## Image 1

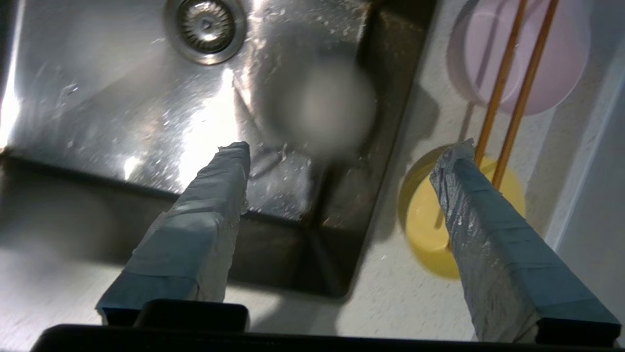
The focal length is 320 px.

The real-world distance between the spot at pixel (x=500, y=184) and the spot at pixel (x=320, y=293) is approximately 0.218 metres.
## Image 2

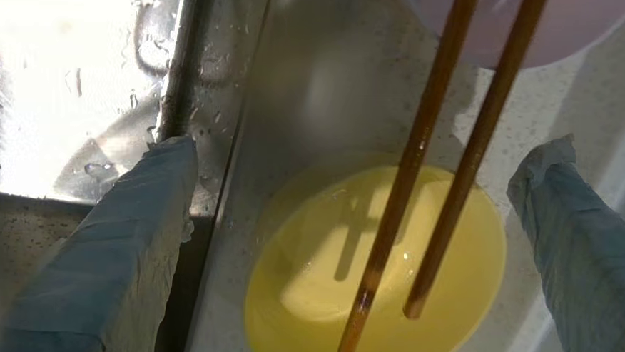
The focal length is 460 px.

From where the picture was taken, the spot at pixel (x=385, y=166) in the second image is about 0.210 metres away.
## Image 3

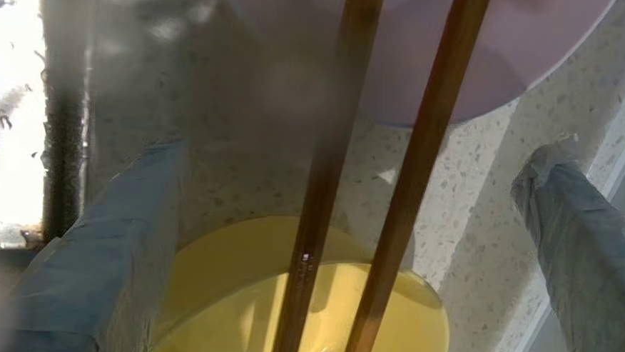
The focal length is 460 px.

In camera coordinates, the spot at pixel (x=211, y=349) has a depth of 0.180 metres.
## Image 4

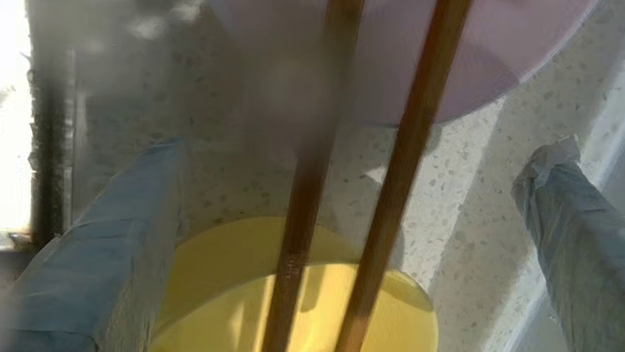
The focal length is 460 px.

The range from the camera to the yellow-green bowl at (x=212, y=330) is 0.177 metres.
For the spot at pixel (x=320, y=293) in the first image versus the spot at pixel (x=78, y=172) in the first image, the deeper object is the spot at pixel (x=78, y=172) in the first image.
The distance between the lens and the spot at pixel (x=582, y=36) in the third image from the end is 0.173 metres.
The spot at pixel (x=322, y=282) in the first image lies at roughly 0.359 metres from the camera.
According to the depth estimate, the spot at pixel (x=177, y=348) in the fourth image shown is 0.175 metres from the camera.
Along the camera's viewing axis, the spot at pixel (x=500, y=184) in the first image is 0.313 metres out.
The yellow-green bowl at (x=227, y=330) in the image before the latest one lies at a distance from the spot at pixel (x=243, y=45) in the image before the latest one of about 0.108 metres.
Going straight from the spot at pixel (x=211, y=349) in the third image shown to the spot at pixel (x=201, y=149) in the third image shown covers 0.082 metres.
